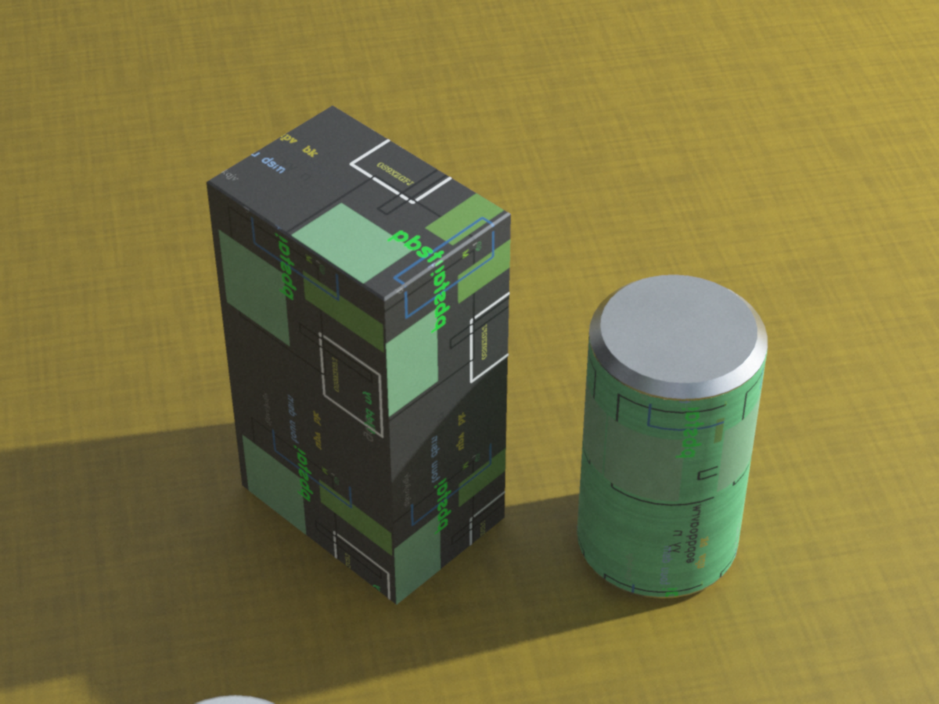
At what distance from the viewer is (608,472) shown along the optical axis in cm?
75.2

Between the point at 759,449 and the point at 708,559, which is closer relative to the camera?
the point at 708,559

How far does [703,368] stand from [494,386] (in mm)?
89

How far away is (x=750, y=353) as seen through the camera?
719mm

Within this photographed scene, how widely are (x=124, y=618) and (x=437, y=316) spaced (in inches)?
7.52

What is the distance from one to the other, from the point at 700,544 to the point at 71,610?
0.251 metres

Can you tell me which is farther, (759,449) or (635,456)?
(759,449)

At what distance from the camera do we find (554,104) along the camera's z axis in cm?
102.7

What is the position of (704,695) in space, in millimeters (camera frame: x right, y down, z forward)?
(90, 132, 759)

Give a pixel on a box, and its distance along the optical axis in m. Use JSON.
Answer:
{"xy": [365, 346], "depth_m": 0.699}

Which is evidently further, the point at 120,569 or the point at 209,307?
the point at 209,307

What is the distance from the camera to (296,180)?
2.359 ft

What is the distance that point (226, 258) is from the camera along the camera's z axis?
2.425 ft

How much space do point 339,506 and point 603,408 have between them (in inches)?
4.67

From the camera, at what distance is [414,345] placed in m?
0.702

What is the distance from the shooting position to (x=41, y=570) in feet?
2.635

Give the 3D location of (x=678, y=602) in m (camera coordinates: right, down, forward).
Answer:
(0.084, 0.101, 0.792)

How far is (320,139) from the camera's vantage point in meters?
0.736
